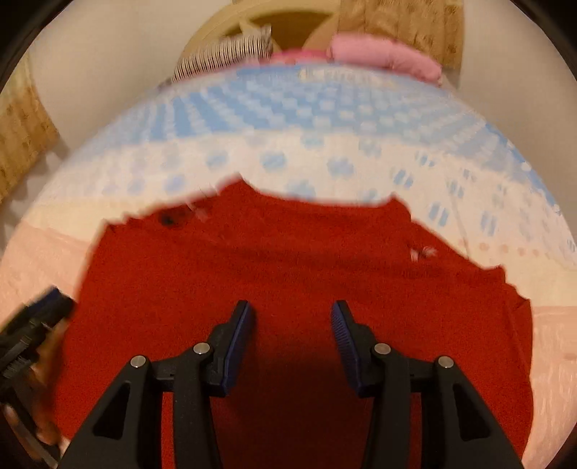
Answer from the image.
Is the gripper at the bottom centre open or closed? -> Open
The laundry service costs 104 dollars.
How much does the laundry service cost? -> The laundry service costs 104 dollars.
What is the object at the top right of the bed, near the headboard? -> A pink pillow
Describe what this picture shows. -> A black gripper is held over a large piece of cloth on a bed with a patterned sheet, with pillows at the far end.
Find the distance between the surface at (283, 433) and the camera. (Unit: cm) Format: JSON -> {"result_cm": 9.4}
